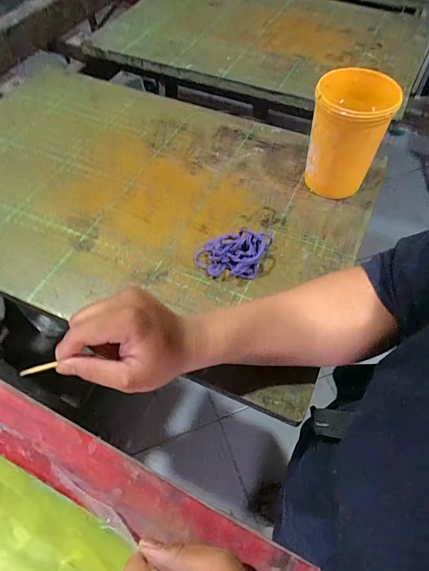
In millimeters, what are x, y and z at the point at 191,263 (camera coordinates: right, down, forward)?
(-25, -26, 417)

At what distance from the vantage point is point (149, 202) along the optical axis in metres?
0.476

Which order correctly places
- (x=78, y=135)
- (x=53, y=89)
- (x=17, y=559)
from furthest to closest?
(x=53, y=89), (x=78, y=135), (x=17, y=559)

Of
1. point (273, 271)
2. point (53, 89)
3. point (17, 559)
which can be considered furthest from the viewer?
point (53, 89)

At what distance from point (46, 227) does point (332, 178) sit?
360 millimetres

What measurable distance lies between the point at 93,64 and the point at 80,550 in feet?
2.918

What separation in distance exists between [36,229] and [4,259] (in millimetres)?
52

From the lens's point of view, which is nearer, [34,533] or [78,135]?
[34,533]

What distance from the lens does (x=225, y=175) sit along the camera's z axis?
505mm

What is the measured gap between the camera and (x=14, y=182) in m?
0.504

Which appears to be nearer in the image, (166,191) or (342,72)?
(342,72)

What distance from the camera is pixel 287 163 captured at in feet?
1.697

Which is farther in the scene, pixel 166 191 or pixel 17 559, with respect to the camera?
pixel 166 191

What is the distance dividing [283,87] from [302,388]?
1.701 ft

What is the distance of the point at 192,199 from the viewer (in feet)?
1.571

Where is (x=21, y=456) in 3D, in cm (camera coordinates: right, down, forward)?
(-14.3, 12.7, 27.6)

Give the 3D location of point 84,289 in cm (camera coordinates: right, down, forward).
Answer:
(-14.1, 0.5, 40.4)

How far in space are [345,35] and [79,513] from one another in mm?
977

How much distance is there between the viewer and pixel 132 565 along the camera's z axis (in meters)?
0.213

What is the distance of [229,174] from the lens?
0.505 meters

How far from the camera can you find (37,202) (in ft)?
1.570

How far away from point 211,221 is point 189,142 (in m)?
0.160

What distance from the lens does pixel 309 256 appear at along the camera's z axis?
422 mm
